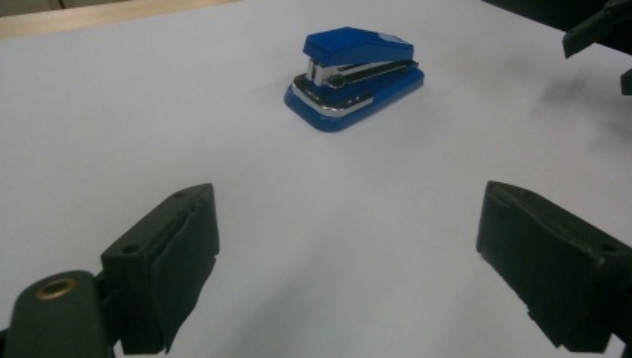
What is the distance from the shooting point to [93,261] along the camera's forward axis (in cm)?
14.9

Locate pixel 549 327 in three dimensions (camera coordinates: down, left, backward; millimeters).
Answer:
(32, -51, -70)

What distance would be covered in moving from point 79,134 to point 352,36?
192mm

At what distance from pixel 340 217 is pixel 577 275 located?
130mm

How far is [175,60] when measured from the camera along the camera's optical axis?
0.27 meters

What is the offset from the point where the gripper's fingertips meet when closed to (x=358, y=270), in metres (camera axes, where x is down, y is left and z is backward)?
(0.040, -0.012, -0.053)

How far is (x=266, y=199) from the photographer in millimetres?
189

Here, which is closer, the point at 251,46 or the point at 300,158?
the point at 300,158

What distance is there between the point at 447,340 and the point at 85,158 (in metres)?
0.22

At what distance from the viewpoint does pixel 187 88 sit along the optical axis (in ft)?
0.82

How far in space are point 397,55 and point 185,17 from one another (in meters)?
0.22

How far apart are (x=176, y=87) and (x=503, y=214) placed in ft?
0.79

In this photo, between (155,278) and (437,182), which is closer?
(155,278)

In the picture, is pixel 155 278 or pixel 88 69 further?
pixel 88 69

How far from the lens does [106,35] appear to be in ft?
0.93

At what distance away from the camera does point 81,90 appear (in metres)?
0.23

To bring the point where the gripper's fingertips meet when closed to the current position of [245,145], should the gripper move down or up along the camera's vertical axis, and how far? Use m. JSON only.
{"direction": "up", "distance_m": 0.030}

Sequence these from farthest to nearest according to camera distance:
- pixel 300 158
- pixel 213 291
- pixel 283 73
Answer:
pixel 283 73
pixel 300 158
pixel 213 291

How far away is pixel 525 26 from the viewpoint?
46.5 centimetres

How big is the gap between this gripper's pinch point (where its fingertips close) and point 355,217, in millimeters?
78

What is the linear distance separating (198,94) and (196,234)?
192mm

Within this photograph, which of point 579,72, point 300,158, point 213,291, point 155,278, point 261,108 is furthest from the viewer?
point 579,72

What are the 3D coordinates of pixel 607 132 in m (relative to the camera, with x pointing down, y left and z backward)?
(-0.044, -0.271, -0.298)

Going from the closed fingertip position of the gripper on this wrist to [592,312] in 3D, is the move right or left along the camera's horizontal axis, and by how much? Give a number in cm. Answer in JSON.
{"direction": "right", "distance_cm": 4.4}

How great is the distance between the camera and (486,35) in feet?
1.37

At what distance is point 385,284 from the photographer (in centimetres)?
16.4

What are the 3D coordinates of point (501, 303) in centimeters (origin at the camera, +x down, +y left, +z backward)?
(6.4, -9.5, -16.5)
